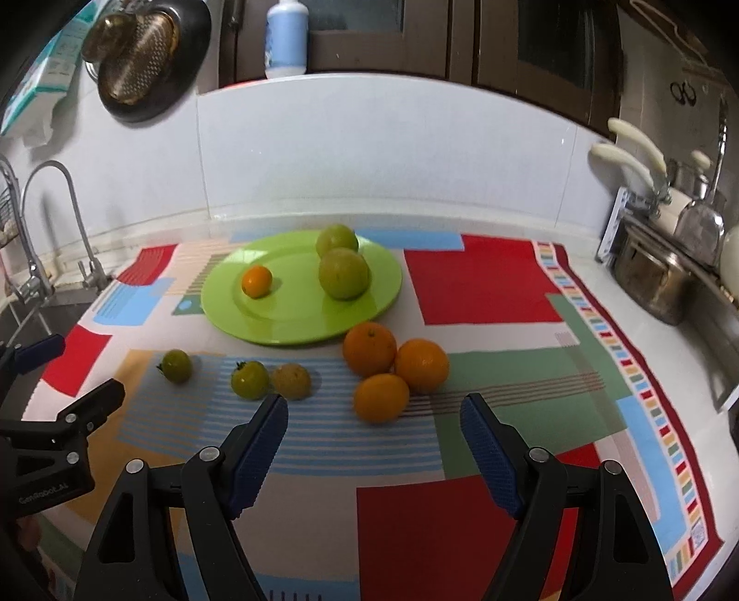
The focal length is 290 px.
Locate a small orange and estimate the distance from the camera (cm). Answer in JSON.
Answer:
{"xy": [257, 281], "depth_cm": 26.9}

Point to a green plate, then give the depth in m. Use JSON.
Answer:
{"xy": [221, 301], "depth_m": 0.260}

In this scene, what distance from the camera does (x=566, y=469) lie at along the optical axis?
6.2cm

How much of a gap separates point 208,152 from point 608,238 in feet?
2.299

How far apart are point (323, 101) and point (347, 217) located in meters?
0.173

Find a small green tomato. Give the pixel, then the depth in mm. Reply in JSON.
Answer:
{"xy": [177, 366], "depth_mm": 187}

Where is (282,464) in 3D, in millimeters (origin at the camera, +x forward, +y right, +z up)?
(156, -57, -93)

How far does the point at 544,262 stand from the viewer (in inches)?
15.10

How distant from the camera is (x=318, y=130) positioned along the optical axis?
316 millimetres

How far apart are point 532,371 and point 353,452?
170 millimetres

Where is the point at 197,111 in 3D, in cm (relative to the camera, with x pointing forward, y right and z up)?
(26.5, -24.9, 29.4)

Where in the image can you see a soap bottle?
(285,39)

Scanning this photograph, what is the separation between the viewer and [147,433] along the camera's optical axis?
0.153 m

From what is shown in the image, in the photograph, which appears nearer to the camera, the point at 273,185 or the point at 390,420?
the point at 390,420

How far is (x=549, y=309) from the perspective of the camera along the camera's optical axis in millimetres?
297

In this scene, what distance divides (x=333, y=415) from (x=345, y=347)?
51 mm

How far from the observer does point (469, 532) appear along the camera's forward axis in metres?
0.125

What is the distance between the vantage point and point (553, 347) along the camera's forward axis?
0.247 metres

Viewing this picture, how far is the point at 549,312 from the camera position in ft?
0.955

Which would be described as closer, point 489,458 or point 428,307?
point 489,458

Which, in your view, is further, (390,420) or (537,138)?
(537,138)
